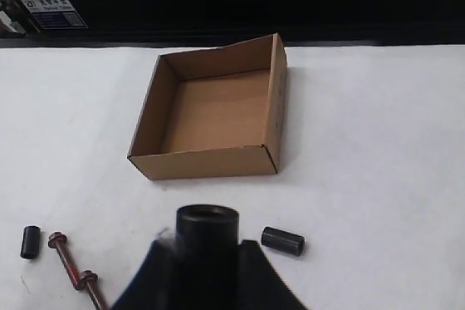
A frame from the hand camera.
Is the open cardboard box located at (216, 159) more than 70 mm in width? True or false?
true
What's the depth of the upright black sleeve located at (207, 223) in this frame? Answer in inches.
4.1 in
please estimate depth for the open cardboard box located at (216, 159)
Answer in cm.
38.9 cm
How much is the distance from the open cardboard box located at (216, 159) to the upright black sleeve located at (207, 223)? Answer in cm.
28.5 cm
